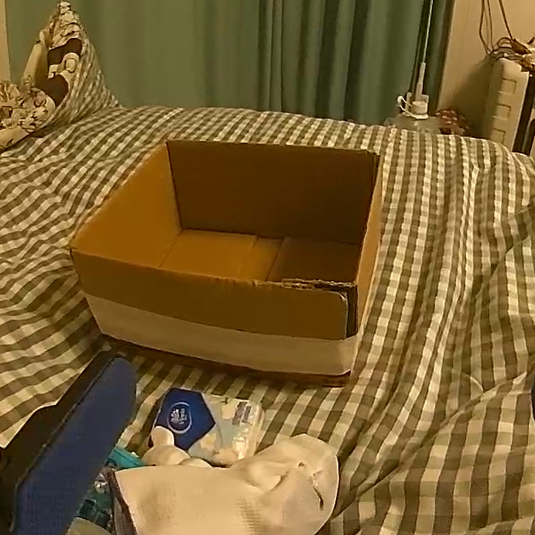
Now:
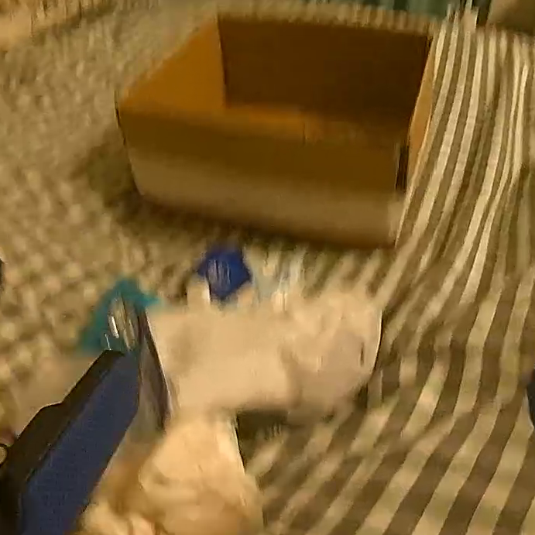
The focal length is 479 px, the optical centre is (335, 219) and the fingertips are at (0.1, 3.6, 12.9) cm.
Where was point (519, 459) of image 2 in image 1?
out of view
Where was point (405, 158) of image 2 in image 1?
[354, 299]
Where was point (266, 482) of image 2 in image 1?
out of view
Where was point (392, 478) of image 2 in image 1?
out of view
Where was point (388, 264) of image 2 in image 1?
[344, 397]
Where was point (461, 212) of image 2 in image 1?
[415, 334]
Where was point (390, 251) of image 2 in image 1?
[346, 384]
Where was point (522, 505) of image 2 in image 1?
out of view
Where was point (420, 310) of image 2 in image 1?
[376, 446]
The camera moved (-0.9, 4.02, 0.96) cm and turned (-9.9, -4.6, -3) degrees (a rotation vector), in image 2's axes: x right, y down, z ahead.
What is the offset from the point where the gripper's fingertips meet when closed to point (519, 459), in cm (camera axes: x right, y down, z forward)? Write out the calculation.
In image 1: out of view, so can't triangulate
Depth: about 16.2 cm
Right of the camera: about 7.2 cm
Down from the camera: about 9.5 cm
From the fingertips = (right, down, depth) - fingertips = (7.2, 9.5, 16.2) - (0.1, 3.6, 12.9) = (7.1, 5.9, 3.3) cm
If I closed now, would that point be between the fingertips? no
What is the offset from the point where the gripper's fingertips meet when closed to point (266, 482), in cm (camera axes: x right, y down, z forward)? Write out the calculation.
In image 1: out of view, so can't triangulate
Depth: about 19.4 cm
Right of the camera: about -3.2 cm
Down from the camera: about 12.0 cm
From the fingertips = (right, down, depth) - fingertips = (-3.2, 12.0, 19.4) - (0.1, 3.6, 12.9) = (-3.3, 8.4, 6.5) cm
If I closed now, would that point be between the fingertips? no
